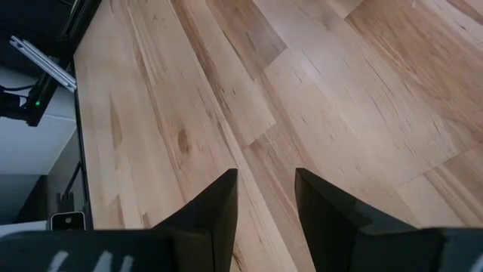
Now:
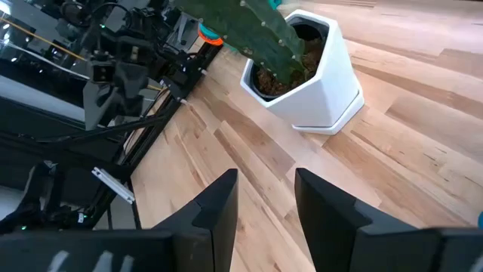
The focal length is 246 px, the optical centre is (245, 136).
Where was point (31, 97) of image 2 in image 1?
out of view
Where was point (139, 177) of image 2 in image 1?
[81, 56]
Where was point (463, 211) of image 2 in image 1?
out of view
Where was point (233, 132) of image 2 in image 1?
out of view
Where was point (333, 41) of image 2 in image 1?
out of view
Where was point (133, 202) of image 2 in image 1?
[75, 90]
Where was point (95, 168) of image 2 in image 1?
[13, 38]
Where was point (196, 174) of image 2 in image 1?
[141, 60]
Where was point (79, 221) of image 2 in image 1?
[21, 105]
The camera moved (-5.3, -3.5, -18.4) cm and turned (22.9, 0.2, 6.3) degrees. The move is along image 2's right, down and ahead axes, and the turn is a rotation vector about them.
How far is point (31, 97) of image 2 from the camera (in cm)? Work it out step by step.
Match in image 1: out of view, so can't triangulate
Estimated depth ≈ 281.6 cm
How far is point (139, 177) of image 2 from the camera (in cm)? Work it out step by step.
Match in image 1: (81, 56)
Lens distortion: small
Without the rotation = (81, 56) rotated by (-22.9, -0.2, -6.3) degrees = (83, 175)
Parallax in x = 83 − 139 = -56 px
Pixels from centre = 83 − 245 = -162 px
Depth = (focal length × move right − pixels from centre × move ahead) / parallax = (246 × (-5.3) − (-162) × (-18.4)) / (-56) = (-1303.8 − 2980.8) / (-56) = -4284.6 / (-56) = 76.5 cm
